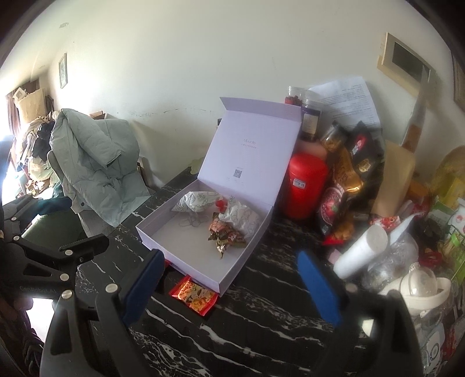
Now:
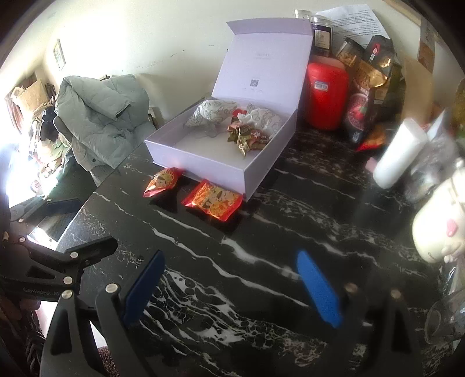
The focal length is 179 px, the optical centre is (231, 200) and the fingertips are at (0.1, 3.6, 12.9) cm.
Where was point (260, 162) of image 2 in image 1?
[233, 270]
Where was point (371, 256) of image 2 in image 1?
[317, 339]
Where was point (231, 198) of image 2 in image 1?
[208, 296]
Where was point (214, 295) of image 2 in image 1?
[194, 362]
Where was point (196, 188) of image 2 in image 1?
[180, 282]
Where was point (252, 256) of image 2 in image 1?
[222, 339]
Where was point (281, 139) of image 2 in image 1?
[254, 242]
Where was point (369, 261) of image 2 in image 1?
[314, 343]
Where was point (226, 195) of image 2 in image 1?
[205, 293]
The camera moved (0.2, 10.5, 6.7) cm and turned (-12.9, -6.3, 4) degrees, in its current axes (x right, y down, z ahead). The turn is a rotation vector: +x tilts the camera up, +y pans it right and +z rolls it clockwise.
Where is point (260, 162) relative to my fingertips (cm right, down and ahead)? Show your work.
Match in image 1: (233, 270)
Lens distortion: too large to triangulate
Estimated depth ≈ 24.5 cm
Right of the camera ≈ 4.1 cm
Down from the camera ≈ -5.4 cm
Offset = (right, down, depth) − fingertips = (4.1, -5.4, 24.5) − (0.1, 3.6, 12.9) = (4.0, -9.0, 11.6) cm
Between the fingers? no
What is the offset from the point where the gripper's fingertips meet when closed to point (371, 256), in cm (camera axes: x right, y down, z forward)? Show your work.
Match in image 1: (317, 339)
Lens distortion: too large to triangulate
Estimated depth ≈ 17.6 cm
Right of the camera ≈ 18.9 cm
Down from the camera ≈ 7.5 cm
Offset = (right, down, depth) − fingertips = (18.9, 7.5, 17.6) − (0.1, 3.6, 12.9) = (18.8, 3.9, 4.7) cm
Between the fingers? no
